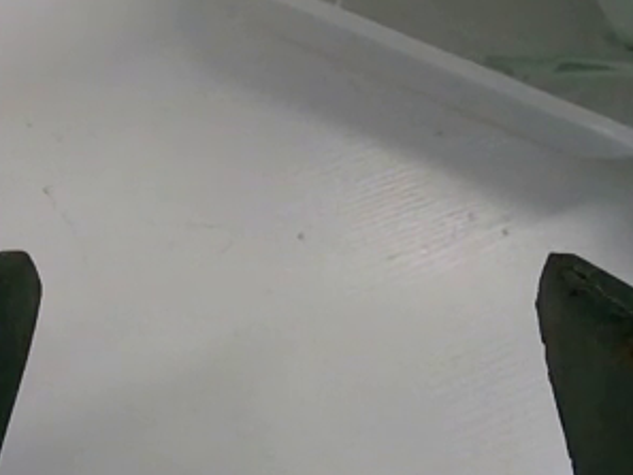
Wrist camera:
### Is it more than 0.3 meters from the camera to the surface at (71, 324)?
Yes

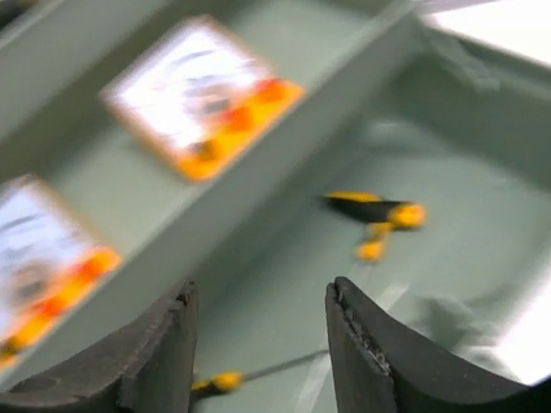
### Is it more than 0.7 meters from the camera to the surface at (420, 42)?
No

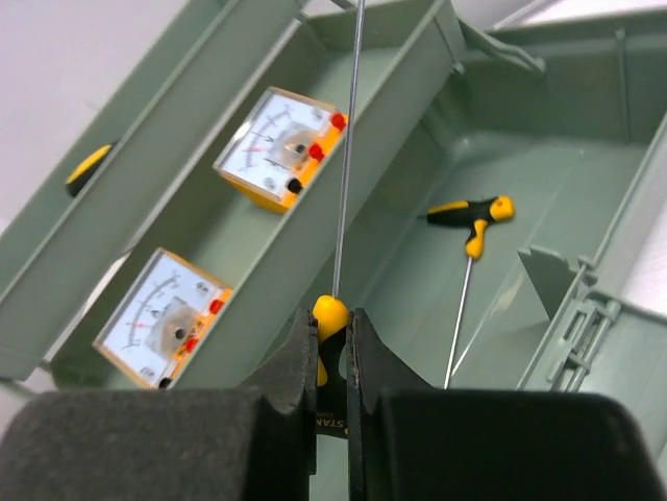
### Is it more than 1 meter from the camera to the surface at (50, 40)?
No

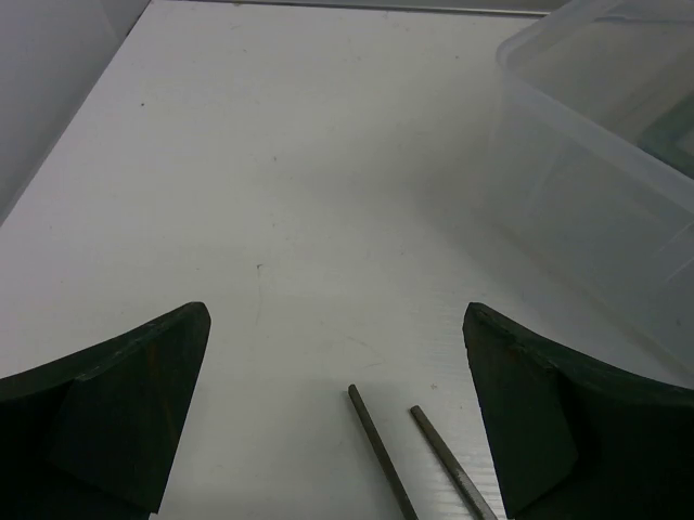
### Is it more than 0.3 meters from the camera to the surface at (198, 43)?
Yes

